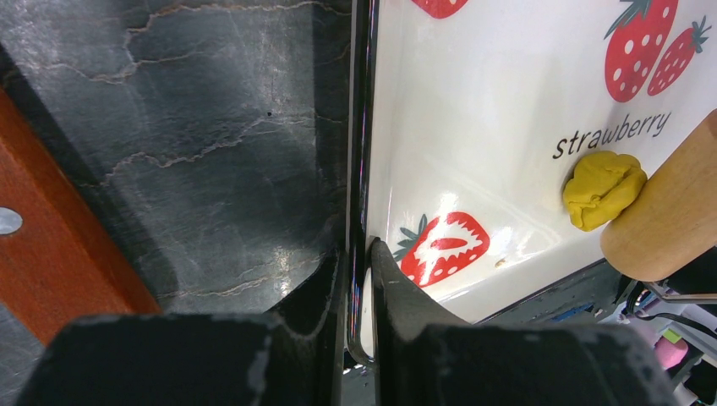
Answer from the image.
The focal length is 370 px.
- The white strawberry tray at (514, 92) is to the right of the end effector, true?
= yes
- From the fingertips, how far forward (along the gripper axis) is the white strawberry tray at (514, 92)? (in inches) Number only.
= 1.9
